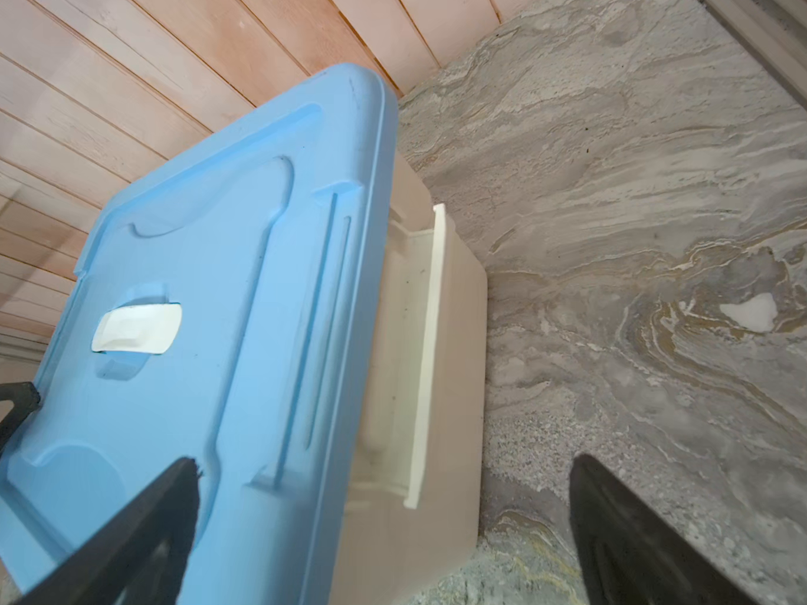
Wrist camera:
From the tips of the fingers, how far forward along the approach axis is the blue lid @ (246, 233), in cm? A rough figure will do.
The along-axis distance from the fingertips to the blue lid @ (246, 233) works out to 11 centimeters.
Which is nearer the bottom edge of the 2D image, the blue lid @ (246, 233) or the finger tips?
The finger tips are closer to the bottom edge than the blue lid @ (246, 233).
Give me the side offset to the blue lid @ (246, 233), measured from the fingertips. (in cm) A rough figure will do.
Seen from the wrist camera, the blue lid @ (246, 233) is offset from the fingertips by 6 centimeters left.
